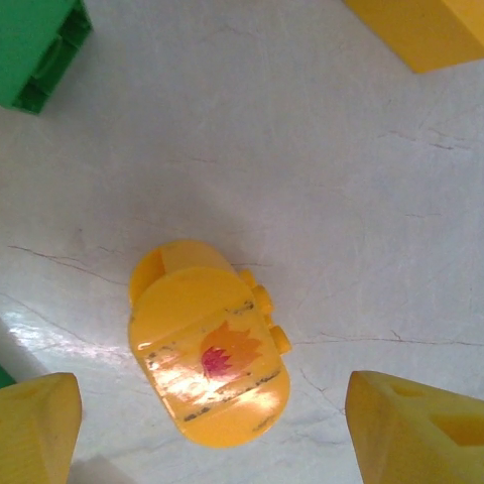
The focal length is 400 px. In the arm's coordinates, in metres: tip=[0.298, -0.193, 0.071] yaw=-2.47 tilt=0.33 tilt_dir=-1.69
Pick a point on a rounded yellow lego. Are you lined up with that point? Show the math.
Rounded yellow lego: at (208, 374)
Spot straight below the gripper: (194, 350)
Gap right in the picture ~ 0.005 m
Gap up in the picture ~ -0.009 m
Picture right, in the arm's axes = (cos(yaw), sin(yaw)) = (cos(-2.47), sin(-2.47)) = (-0.783, -0.622)
Picture up, in the arm's axes = (-sin(yaw), cos(yaw)) = (0.622, -0.783)
Move = gap right * picture right + gap up * picture up = 0.005 * (-0.783, -0.622) + (-0.009) * (0.622, -0.783) = (-0.010, 0.004) m
Goal = tip + move = (0.298, -0.193) + (-0.010, 0.004) = (0.288, -0.189) m
Length of the move = sqrt((-0.010)**2 + 0.004**2) = 0.011 m
Lined up (within 0.02 m)? 0.011 < 0.02, so yes
